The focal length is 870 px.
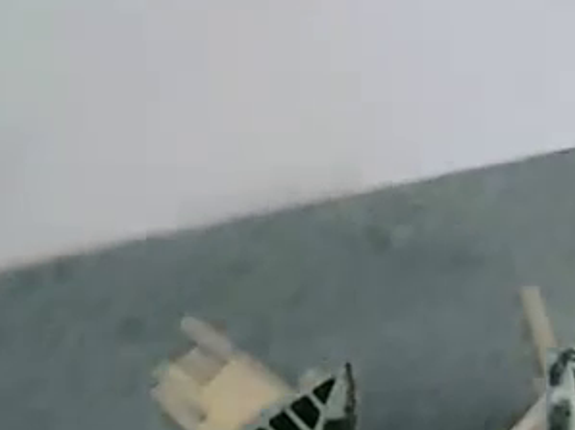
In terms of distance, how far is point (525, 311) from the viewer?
479mm

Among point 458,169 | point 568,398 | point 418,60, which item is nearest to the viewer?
point 568,398

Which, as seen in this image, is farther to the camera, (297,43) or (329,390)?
(297,43)

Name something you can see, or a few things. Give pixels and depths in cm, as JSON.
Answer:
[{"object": "pale wall", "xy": [356, 47], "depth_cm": 47.8}]

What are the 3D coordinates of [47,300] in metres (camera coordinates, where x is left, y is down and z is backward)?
(0.138, 0.050, -0.523)

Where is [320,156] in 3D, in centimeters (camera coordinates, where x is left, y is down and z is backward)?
(-2.0, -3.6, -53.0)

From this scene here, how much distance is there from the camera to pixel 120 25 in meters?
0.440

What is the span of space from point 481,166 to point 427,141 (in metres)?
0.050

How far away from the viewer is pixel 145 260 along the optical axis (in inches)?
21.16

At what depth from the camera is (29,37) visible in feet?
1.430

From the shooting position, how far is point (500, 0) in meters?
0.475

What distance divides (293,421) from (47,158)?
397 millimetres

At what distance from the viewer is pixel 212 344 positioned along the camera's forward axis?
0.488 metres

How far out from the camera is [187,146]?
1.649 feet

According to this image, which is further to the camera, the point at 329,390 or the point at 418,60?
the point at 418,60

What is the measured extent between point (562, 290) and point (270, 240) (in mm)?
179

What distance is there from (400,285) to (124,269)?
166 millimetres

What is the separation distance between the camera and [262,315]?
499 mm
